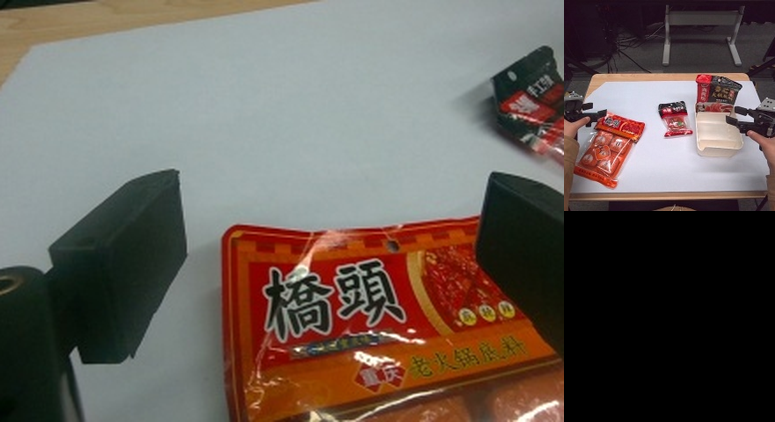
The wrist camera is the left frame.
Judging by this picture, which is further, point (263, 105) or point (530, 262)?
point (263, 105)

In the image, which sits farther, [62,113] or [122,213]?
[62,113]

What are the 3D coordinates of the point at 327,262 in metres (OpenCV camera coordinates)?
(0.022, 0.025, 0.184)

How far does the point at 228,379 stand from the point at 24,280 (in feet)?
0.33

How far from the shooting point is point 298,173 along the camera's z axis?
0.23 meters

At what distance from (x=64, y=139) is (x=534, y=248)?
0.23m

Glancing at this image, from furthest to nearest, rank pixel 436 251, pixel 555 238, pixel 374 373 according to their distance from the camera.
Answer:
pixel 436 251
pixel 374 373
pixel 555 238

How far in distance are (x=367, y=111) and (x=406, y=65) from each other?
0.250 feet

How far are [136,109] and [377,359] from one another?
0.20m

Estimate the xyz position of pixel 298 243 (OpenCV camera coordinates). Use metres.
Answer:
(0.009, 0.016, 0.185)

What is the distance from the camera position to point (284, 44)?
11.75 inches

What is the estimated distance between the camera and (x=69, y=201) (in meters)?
0.20

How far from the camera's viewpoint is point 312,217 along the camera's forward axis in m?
0.21

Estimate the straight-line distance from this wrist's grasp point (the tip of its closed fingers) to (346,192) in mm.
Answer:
119

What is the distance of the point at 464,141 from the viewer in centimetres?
26.5

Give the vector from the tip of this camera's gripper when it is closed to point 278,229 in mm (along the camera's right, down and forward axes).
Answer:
(-13, 13, 73)

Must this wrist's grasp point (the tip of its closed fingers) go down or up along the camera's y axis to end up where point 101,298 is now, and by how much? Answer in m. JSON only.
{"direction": "down", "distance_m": 0.020}

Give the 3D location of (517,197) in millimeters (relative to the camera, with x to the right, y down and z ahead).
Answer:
(54, -3, 84)

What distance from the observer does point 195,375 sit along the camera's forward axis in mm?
157

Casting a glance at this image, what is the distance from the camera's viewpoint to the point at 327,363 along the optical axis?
0.16m

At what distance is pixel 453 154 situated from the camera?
0.842 ft

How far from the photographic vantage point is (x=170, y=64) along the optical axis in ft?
0.87

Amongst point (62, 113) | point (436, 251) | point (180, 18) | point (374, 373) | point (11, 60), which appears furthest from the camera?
point (180, 18)

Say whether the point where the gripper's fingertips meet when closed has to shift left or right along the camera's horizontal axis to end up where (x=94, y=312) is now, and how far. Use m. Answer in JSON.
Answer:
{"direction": "left", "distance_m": 0.045}

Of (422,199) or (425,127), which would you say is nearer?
(422,199)

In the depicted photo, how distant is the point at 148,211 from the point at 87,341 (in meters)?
0.03

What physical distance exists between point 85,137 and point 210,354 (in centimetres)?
14.0
